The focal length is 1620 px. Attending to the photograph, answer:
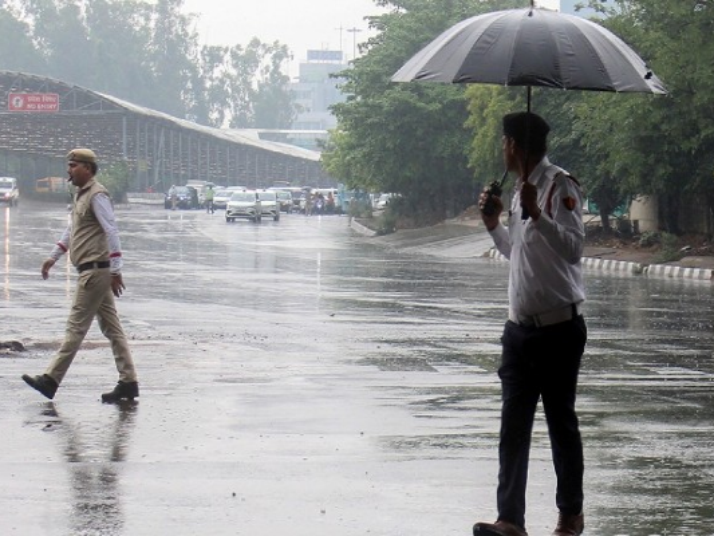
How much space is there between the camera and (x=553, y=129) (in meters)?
49.0

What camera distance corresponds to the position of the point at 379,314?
69.9 feet

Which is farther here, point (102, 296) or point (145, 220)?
point (145, 220)

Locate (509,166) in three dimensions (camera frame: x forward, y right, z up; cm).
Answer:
(709, 67, 44)

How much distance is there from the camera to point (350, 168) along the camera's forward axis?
7772 centimetres

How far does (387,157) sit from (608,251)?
76.3ft

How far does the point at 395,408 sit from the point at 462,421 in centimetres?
84

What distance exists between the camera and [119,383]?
11838 millimetres

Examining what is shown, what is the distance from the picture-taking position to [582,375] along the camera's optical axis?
13.9m

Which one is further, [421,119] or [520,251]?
[421,119]

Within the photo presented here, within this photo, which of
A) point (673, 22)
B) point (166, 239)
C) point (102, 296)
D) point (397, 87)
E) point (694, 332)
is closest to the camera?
point (102, 296)

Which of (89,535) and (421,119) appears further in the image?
(421,119)

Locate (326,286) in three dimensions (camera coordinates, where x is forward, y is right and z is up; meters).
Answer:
(27.85, -0.53, -0.31)

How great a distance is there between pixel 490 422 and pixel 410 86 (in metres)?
55.6

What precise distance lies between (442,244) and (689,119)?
14.8 meters

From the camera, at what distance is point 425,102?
213 feet

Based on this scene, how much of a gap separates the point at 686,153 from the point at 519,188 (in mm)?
36339

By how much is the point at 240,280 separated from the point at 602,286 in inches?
268

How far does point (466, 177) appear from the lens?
68.2 metres

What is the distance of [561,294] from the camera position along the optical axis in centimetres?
701

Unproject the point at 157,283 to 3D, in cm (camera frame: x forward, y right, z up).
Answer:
(2780, -340, -26)

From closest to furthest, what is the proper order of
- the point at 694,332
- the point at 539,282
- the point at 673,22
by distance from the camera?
the point at 539,282 < the point at 694,332 < the point at 673,22

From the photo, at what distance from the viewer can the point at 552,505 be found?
313 inches
